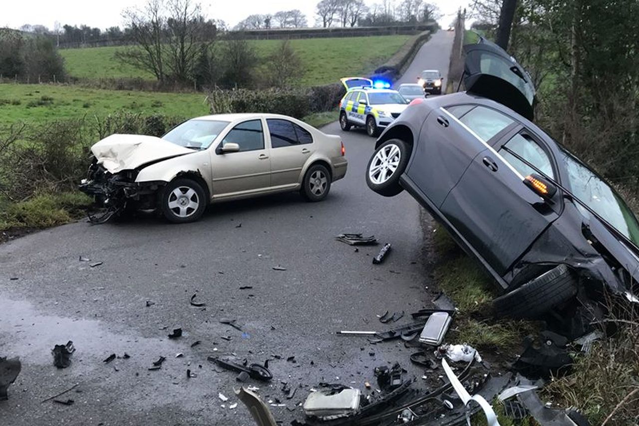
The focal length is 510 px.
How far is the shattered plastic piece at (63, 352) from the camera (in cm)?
397.7
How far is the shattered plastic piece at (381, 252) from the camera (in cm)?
672.9
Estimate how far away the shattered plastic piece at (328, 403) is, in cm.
332.6
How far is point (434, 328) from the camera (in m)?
4.562
